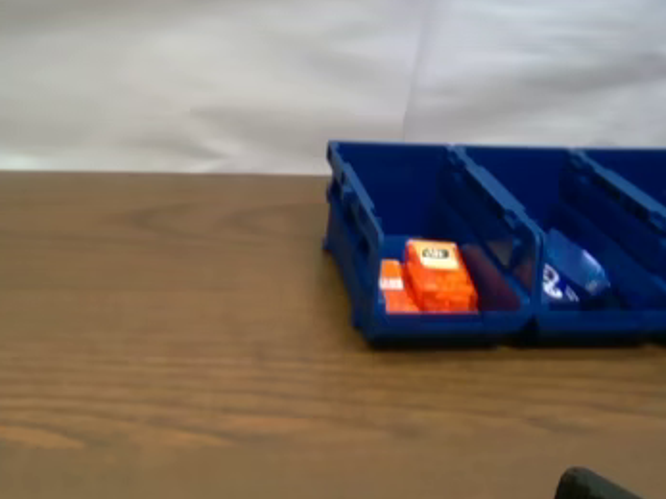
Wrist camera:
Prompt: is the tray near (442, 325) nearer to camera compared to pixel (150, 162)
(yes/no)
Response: Yes.

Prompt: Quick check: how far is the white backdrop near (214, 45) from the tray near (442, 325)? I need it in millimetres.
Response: Approx. 324 mm.

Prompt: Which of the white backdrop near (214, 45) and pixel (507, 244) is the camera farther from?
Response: The white backdrop near (214, 45).

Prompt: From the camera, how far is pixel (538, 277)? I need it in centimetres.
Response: Approx. 38.7 cm.

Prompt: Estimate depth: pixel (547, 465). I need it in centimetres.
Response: Approx. 33.4 cm.

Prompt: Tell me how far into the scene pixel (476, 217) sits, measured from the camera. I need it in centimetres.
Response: Approx. 44.4 cm.

